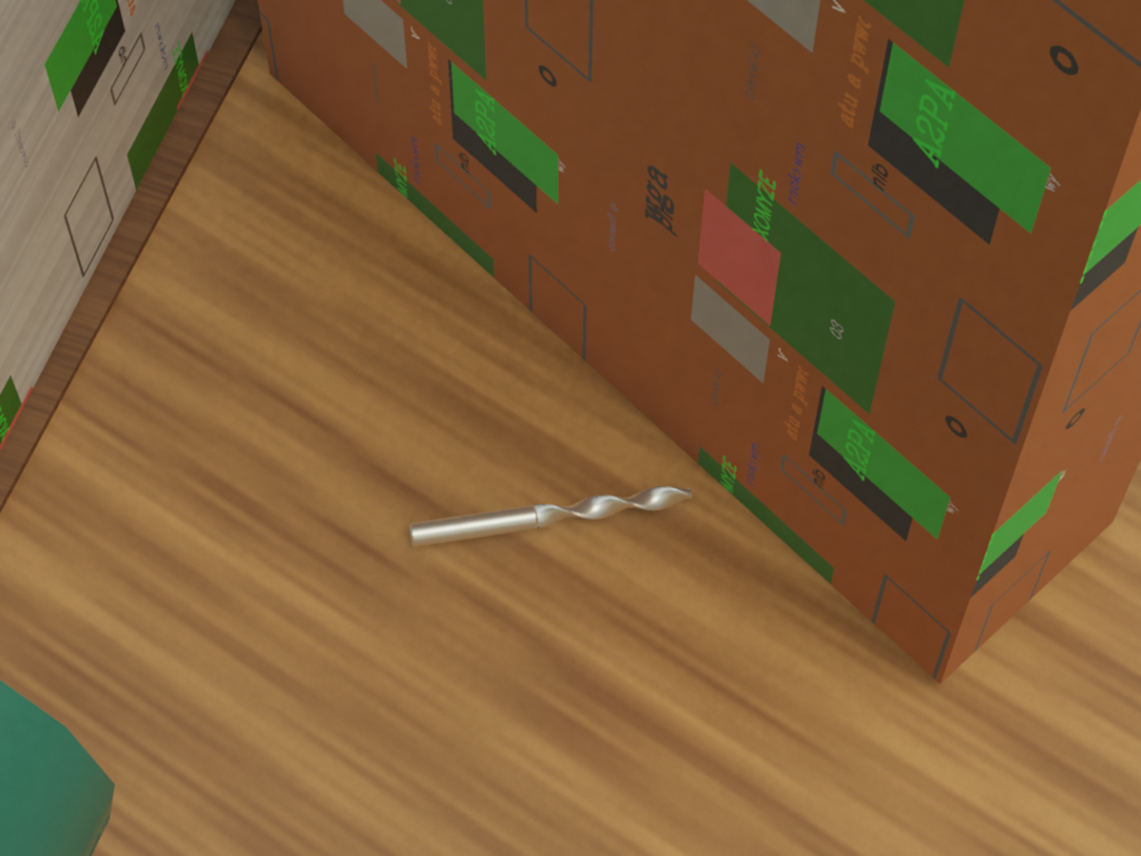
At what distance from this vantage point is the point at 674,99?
422mm

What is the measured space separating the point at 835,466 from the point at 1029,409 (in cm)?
7.4

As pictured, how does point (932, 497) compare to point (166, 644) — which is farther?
point (166, 644)

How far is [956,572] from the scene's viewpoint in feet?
1.491

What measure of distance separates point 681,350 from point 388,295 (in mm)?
81

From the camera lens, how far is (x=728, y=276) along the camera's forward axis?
0.449 meters

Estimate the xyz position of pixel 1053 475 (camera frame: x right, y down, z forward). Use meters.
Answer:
(0.085, 0.008, 0.437)

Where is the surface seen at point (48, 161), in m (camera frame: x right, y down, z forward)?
(-0.104, -0.053, 0.493)

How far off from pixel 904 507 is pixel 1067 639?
2.57 inches

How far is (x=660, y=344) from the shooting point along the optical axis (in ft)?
1.614

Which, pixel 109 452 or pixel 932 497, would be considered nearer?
pixel 932 497

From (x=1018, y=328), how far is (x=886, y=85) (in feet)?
0.147

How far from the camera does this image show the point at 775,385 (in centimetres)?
46.3

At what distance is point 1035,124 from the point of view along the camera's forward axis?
1.131 ft

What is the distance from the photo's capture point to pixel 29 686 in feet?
1.613

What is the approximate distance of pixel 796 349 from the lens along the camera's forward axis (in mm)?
447

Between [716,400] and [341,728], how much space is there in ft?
0.322

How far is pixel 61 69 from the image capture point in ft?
1.595

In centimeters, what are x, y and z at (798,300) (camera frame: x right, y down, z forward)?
(4.0, -2.2, 43.4)

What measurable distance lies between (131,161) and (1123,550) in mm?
227

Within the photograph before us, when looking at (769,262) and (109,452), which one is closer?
(769,262)
